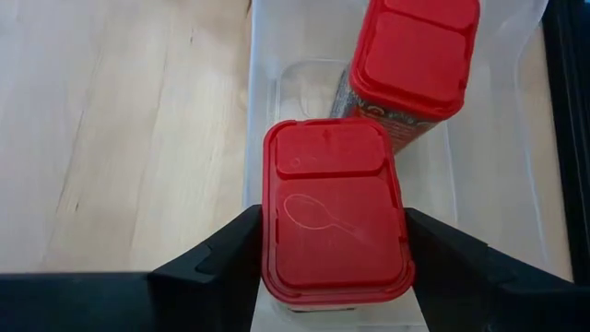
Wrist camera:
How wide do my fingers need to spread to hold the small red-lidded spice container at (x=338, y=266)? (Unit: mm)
45 mm

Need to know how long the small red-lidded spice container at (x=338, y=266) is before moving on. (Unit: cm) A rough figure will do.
6 cm

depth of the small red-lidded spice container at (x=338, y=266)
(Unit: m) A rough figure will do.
0.09 m

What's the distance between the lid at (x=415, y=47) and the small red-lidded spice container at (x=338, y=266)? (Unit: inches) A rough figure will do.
4 in

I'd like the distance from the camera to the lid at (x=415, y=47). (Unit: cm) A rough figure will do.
12 cm

